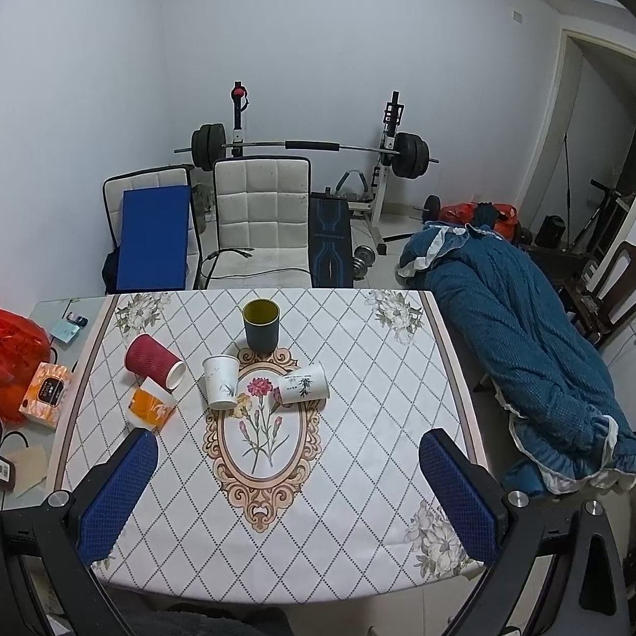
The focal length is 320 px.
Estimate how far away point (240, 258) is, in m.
1.35
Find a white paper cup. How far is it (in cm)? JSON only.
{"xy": [221, 380], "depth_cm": 56.7}
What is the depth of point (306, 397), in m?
0.57
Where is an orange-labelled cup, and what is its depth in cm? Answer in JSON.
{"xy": [151, 406], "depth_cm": 52.3}
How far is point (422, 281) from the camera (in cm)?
170.8
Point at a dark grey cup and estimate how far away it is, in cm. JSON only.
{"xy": [261, 324], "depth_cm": 59.1}
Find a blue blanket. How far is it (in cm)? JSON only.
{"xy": [531, 346], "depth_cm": 109.5}
